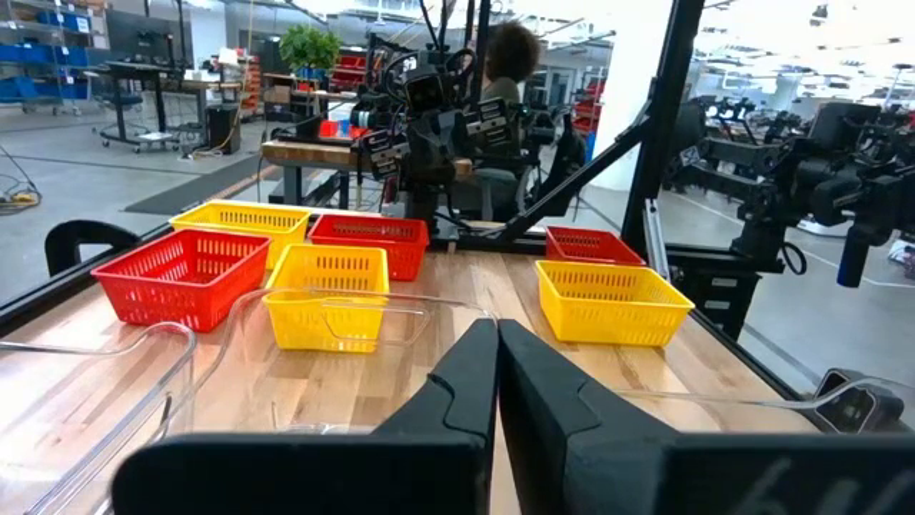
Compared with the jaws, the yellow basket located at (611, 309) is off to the right.
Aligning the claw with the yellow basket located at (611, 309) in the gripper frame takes 15.1 cm right and 16.4 cm down.
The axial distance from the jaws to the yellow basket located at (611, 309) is 35.5 cm.
